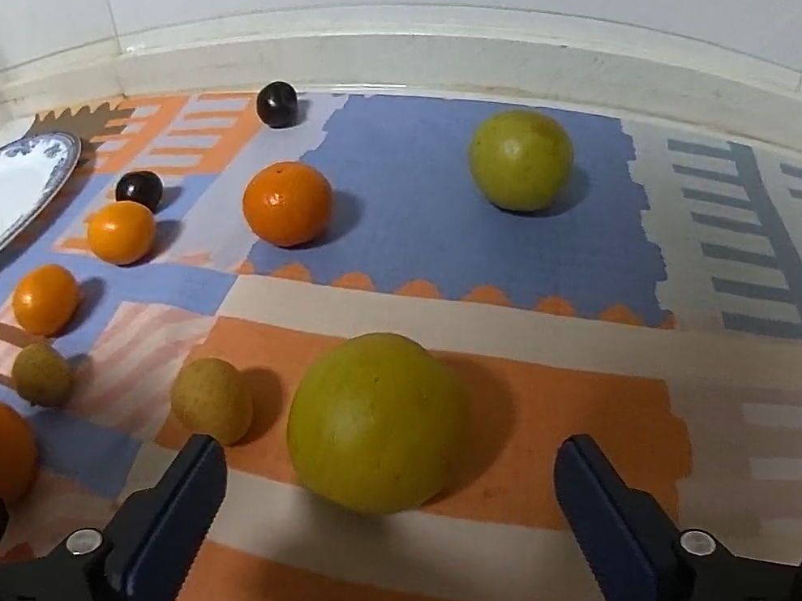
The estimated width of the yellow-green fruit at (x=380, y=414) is 0.044 metres.
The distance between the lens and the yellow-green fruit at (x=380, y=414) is 0.116 metres.
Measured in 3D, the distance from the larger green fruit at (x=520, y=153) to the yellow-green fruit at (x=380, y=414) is 0.138 metres.
